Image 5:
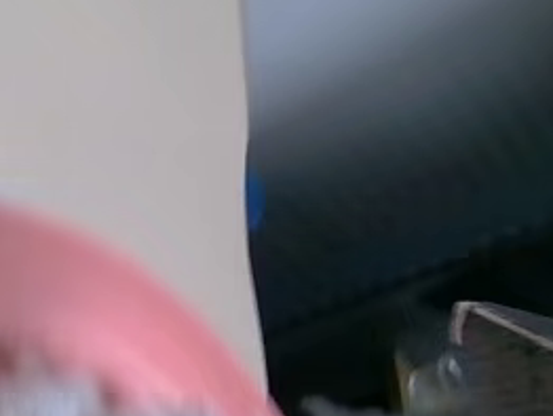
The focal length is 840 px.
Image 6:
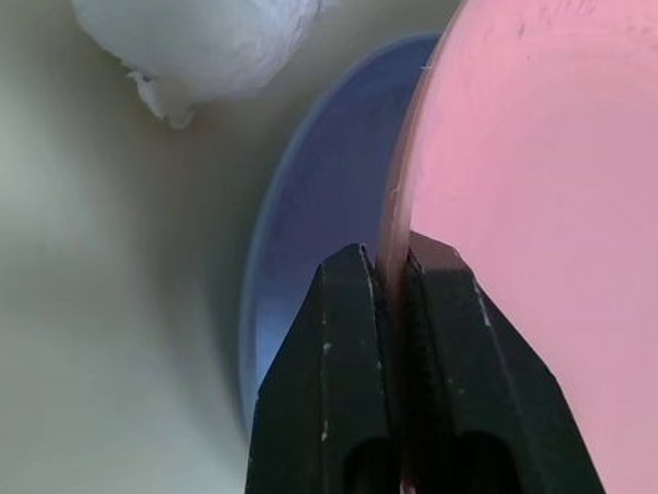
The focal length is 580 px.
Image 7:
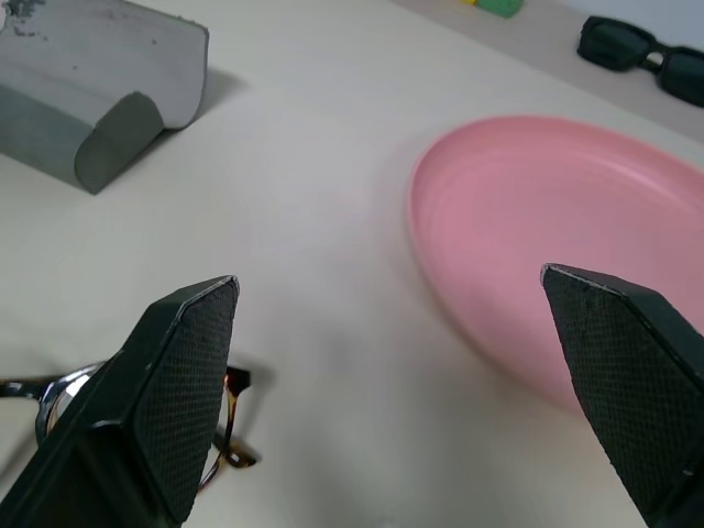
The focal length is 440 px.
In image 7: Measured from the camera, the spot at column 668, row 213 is 25.8cm away.
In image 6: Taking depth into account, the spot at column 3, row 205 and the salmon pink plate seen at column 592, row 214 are 14.5cm apart.
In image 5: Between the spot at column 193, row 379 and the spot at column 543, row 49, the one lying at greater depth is the spot at column 543, row 49.
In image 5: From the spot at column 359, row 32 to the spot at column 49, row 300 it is 81.5cm.
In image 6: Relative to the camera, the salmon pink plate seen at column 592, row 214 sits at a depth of 15.0cm.
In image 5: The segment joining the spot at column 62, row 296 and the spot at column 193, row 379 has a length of 4.4cm.
